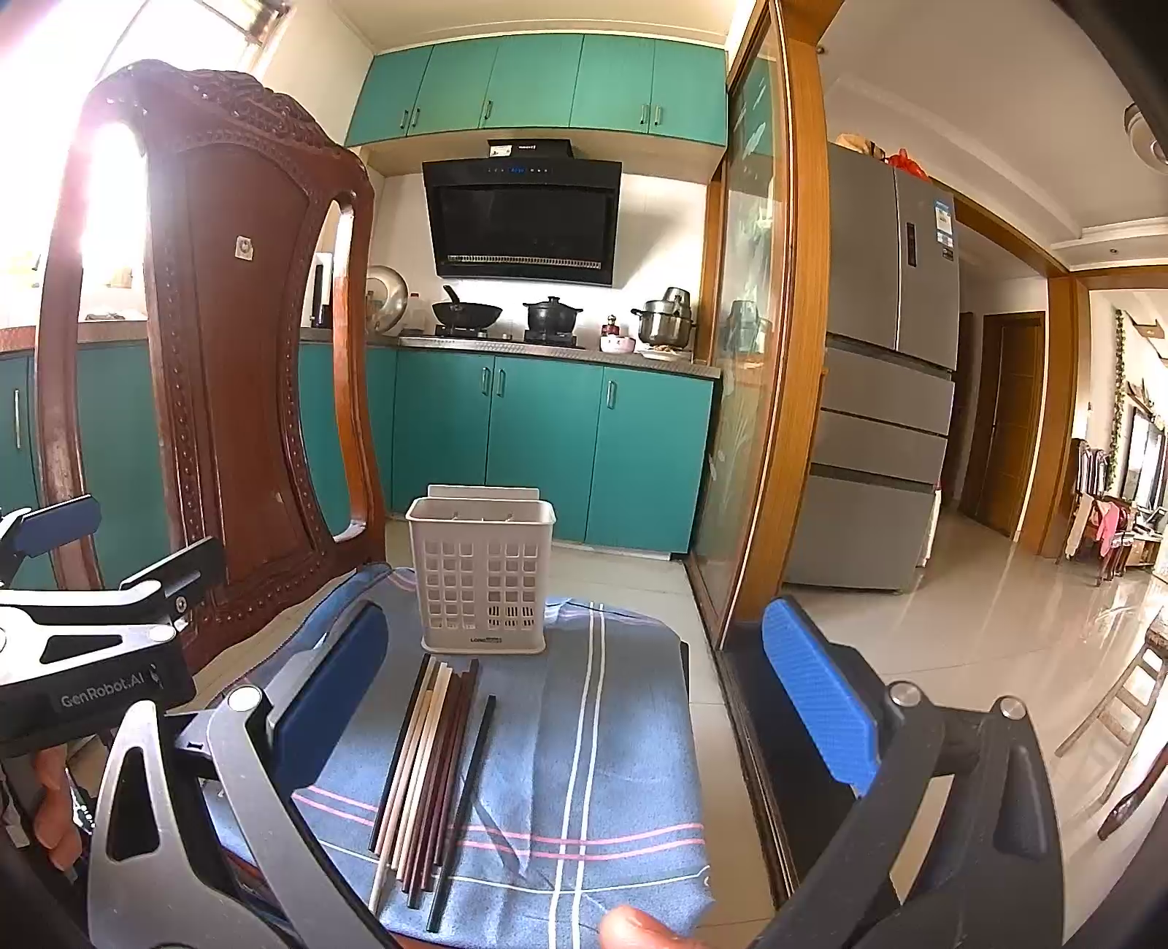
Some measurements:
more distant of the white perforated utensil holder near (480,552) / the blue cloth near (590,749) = white perforated utensil holder
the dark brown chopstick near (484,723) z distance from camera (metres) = 0.34
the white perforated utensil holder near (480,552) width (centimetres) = 13
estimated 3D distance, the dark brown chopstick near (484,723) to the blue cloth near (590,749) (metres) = 0.09
